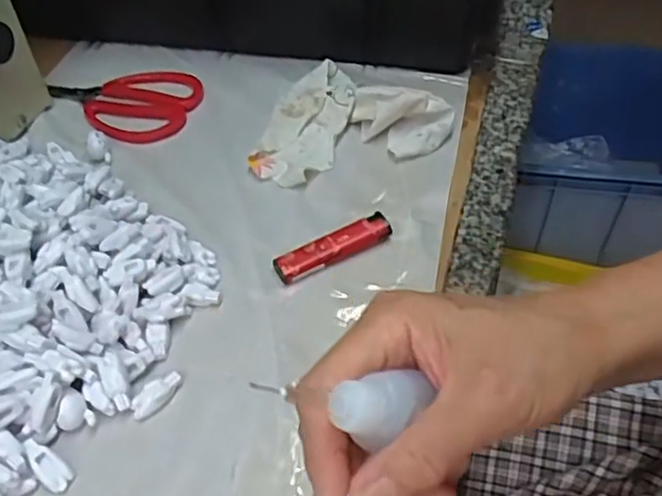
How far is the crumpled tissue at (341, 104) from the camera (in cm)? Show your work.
Edges: (248, 161), (454, 110)
True size ~ 15.6 cm
Size in the image = sqrt((454 - 248)**2 + (161 - 110)**2) = 212 px
Focal length ~ 640 px
Distance from the camera = focal length * true size / size in the image = 640 * 15.6 / 212 = 47.1 cm
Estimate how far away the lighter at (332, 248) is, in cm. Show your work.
Edges: (277, 274), (389, 223)
True size ~ 7.6 cm
Size in the image = sqrt((389 - 277)**2 + (274 - 223)**2) = 123 px
Distance from the camera = focal length * true size / size in the image = 640 * 7.6 / 123 = 39.5 cm
